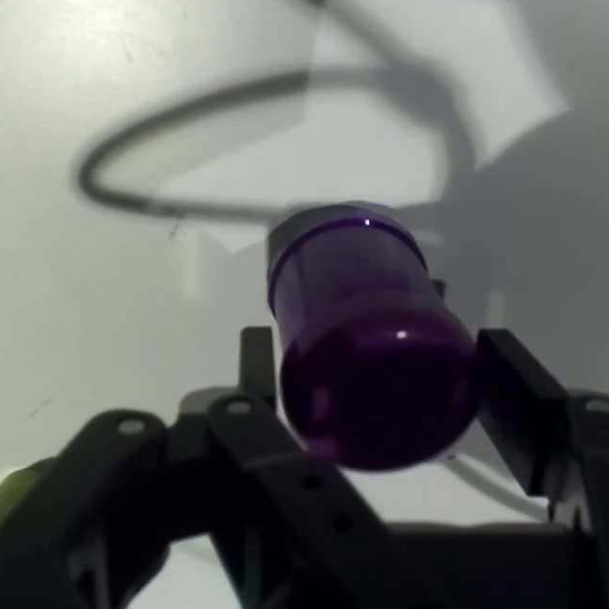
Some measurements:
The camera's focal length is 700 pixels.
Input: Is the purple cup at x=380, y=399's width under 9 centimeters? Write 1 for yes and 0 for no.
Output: 1
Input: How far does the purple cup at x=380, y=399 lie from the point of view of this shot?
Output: approximately 14.9 centimeters
